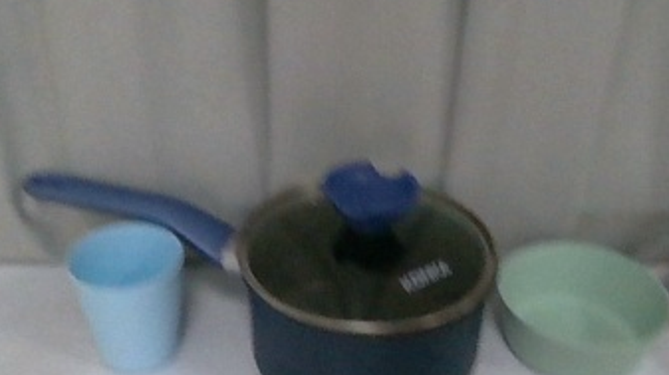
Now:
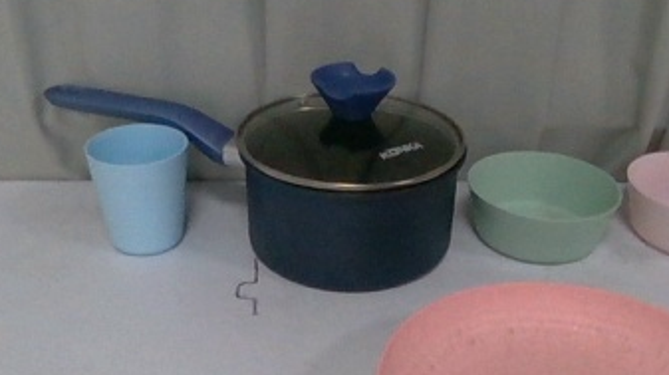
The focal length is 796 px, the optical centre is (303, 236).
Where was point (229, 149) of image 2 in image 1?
[228, 255]
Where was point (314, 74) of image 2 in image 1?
[325, 182]
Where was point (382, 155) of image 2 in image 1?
[402, 281]
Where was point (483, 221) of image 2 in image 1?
[514, 331]
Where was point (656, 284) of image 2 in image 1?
out of view
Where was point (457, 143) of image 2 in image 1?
[486, 253]
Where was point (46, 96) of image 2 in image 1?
[25, 188]
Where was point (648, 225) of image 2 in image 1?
out of view
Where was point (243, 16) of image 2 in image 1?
[244, 103]
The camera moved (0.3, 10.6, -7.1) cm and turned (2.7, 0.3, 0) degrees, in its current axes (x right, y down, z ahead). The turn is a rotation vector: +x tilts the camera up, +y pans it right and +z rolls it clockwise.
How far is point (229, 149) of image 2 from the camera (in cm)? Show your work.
Match in image 1: (228, 255)
Lens distortion: small
With the camera's turn undone = (228, 255) rotated by (-2.7, -0.3, 0) degrees = (224, 293)
Shift in y = 293 − 149 = 144 px
Pixels from centre = 293 − 236 = 57 px
Depth = (focal length × move down − pixels from centre × move ahead) / shift = (796 × 10.6 − 57 × (-7.1)) / 144 = (8437.6 − (-404.7)) / 144 = 8842.3 / 144 = 61.4 cm
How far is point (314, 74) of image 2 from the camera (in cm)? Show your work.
Match in image 1: (325, 182)
Lens distortion: small
With the camera's turn undone = (325, 182) rotated by (-2.7, -0.3, 0) degrees = (321, 220)
Shift in y = 220 − 74 = 146 px
Pixels from centre = 220 − 236 = -16 px
Depth = (focal length × move down − pixels from centre × move ahead) / shift = (796 × 10.6 − (-16) × (-7.1)) / 146 = (8437.6 − 113.6) / 146 = 8324 / 146 = 57.0 cm
